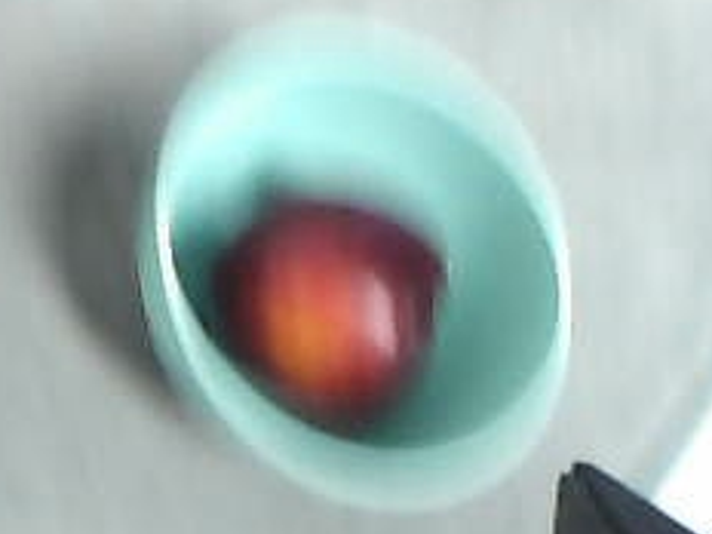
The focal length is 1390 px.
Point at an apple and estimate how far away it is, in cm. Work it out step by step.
Pixel: (326, 290)
Edges: (249, 229), (416, 373)
Size in the image = sqrt((416 - 249)**2 + (373 - 229)**2) = 221 px
Real size ~ 5.6 cm
Distance from the camera = focal length * real size / size in the image = 1390 * 5.6 / 221 = 35.2 cm
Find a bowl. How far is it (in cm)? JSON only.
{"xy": [314, 105], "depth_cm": 40.0}
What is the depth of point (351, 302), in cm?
34.6
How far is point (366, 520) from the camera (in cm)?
39.4
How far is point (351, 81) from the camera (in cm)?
39.4
